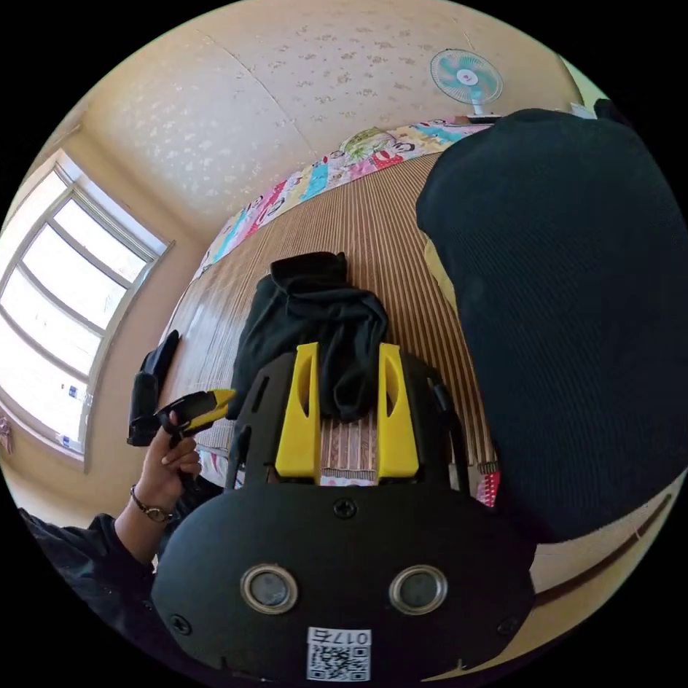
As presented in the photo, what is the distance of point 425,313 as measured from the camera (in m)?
0.277

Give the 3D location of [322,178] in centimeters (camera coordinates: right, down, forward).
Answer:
(-11.4, -86.0, 86.6)

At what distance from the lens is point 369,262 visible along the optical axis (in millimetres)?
383

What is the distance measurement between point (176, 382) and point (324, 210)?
0.798m

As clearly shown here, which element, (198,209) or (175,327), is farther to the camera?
(198,209)

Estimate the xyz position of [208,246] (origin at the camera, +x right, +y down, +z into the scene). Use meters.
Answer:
(-1.396, -1.008, 1.705)

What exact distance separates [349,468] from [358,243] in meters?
0.434

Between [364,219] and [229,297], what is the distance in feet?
1.647

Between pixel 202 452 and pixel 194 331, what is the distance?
0.519 meters

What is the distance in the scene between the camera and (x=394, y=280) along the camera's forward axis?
1.077ft

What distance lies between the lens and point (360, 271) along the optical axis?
0.383 meters

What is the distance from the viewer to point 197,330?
67.4 cm

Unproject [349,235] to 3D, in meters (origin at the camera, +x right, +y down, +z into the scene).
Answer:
(0.013, -0.265, 0.463)

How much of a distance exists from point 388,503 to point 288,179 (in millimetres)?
1745

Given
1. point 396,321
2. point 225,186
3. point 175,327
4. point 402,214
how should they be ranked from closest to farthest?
point 396,321 < point 402,214 < point 175,327 < point 225,186

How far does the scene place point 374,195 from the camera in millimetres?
518

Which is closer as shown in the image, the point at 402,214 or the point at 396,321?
the point at 396,321

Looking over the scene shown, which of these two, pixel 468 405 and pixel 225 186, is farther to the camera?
pixel 225 186

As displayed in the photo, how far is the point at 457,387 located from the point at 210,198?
2179 millimetres

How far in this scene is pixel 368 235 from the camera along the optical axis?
0.428 m

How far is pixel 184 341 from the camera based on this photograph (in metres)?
0.711

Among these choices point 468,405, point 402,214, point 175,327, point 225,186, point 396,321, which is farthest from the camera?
point 225,186

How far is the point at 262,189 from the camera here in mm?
1320
